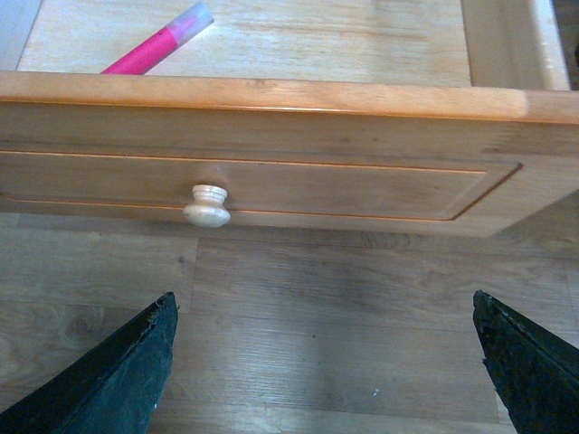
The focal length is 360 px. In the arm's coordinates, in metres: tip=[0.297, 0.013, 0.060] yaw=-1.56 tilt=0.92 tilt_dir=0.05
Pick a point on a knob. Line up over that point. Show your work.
Knob: pixel (207, 204)
Going straight down, the gripper lands at: (308, 356)
Offset right in the image ≈ -0.054 m
Offset up in the image ≈ 0.062 m
Image right, in the arm's axes = (cos(yaw), sin(yaw)) = (cos(-1.56), sin(-1.56)) = (0.011, -1.000)
Image up, in the arm's axes = (-sin(yaw), cos(yaw)) = (1.000, 0.011)
Move = offset right × image right + offset up × image up = -0.054 × (0.011, -1.000) + 0.062 × (1.000, 0.011) = (0.061, 0.055) m
New position = tip + move = (0.297, 0.013) + (0.061, 0.055) = (0.358, 0.068) m
Length of the move = √(0.061² + 0.055²) = 0.082 m
Lined up already (within 0.02 m)? 0.082 ≥ 0.02, so no
